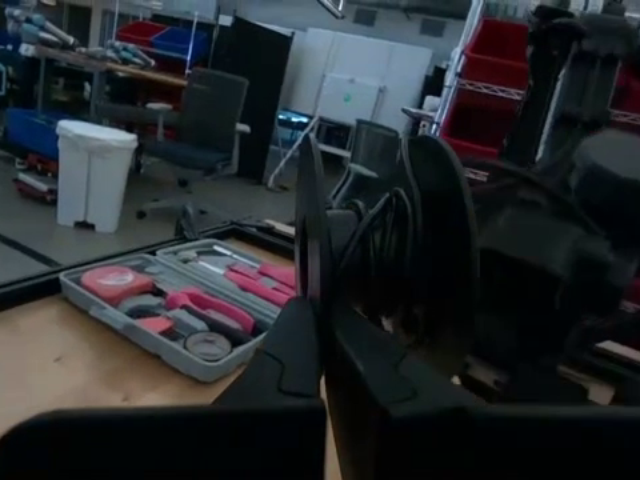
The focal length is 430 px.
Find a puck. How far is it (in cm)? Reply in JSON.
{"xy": [207, 344], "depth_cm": 38.8}
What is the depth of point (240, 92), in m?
3.046
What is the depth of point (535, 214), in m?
0.234
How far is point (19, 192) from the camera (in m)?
2.979
